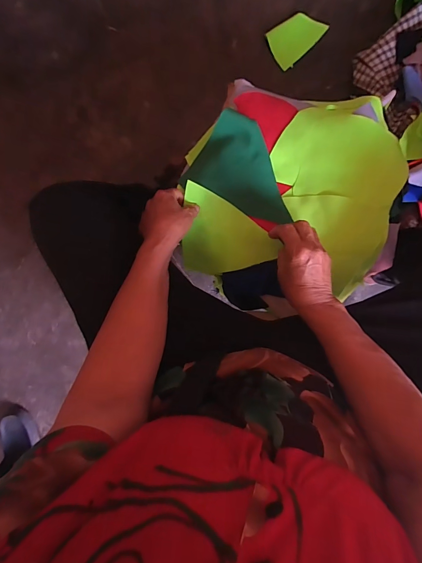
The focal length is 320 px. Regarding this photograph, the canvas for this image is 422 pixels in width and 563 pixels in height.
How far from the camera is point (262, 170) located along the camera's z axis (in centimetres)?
49.9

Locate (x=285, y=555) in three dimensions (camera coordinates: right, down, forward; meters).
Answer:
(0.045, 0.166, 0.194)

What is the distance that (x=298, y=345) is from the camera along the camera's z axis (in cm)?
51.6

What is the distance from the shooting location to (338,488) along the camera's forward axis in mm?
239

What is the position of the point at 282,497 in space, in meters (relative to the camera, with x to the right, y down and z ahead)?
(0.051, 0.153, 0.227)

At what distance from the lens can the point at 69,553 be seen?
0.192 metres

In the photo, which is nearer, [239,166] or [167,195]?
[167,195]

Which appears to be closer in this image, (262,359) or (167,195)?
(262,359)

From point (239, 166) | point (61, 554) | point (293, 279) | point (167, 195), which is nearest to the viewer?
point (61, 554)

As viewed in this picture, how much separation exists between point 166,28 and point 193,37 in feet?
0.254

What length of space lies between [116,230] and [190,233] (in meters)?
0.126

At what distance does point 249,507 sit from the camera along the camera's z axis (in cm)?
22.0

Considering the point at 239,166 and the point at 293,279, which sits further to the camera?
the point at 239,166

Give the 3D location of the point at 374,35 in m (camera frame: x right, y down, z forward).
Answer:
(0.414, -0.623, 0.812)

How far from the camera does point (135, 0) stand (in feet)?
2.734

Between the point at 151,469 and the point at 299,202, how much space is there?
0.400 meters

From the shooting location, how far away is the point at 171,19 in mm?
826

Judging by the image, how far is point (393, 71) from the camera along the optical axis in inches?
29.10

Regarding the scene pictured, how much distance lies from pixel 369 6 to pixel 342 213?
0.703 meters

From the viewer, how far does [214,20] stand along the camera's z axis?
818 millimetres

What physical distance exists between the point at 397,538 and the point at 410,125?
0.778 meters

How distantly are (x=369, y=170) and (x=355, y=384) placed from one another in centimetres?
31.5

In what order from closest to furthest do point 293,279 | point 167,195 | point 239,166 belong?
point 293,279
point 167,195
point 239,166
